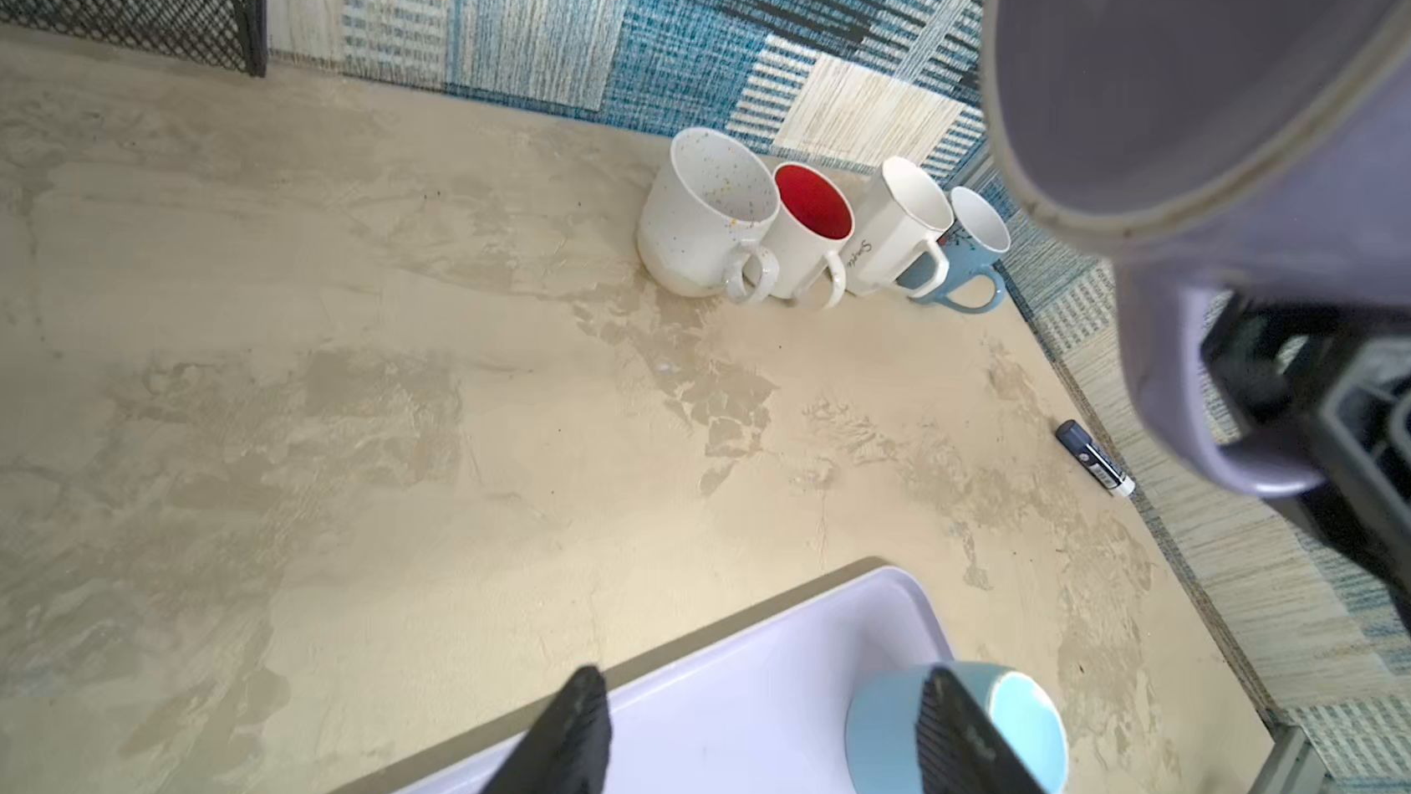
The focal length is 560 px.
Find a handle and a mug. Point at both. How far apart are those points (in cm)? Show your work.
Handle: at (1161, 317), depth ~ 8.4 cm
Mug: at (710, 212), depth ~ 38.6 cm
Offset in the image plane ~ 13.9 cm
Depth offset = 38.6 - 8.4 = 30.2 cm
Straight-line distance = sqrt(offset in the image plane**2 + depth offset**2) = sqrt(13.9**2 + 30.2**2) = 33.2 cm
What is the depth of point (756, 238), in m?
0.412
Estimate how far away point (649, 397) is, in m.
0.400
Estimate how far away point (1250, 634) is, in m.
0.627
